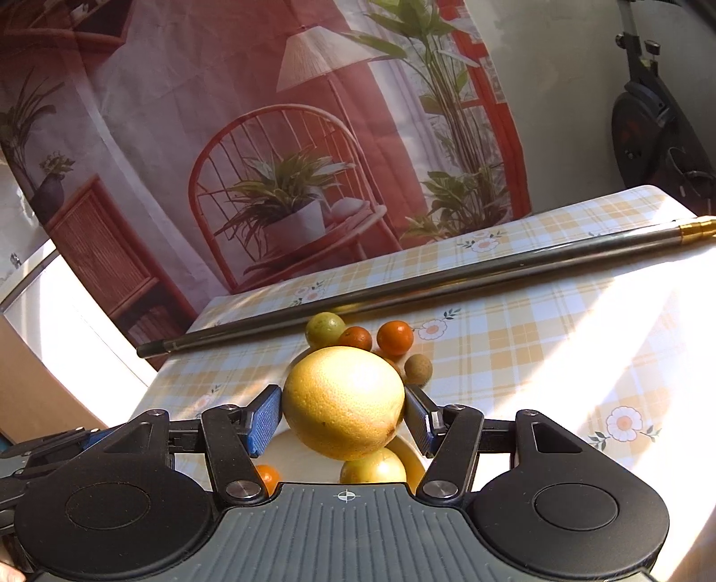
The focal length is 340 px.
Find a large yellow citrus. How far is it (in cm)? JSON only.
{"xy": [343, 403], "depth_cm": 12.1}
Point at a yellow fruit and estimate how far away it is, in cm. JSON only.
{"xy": [374, 468], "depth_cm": 20.1}
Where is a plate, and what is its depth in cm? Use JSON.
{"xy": [304, 461], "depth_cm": 27.5}
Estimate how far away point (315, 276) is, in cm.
57.9
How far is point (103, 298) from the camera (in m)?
0.660
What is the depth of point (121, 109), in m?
0.498
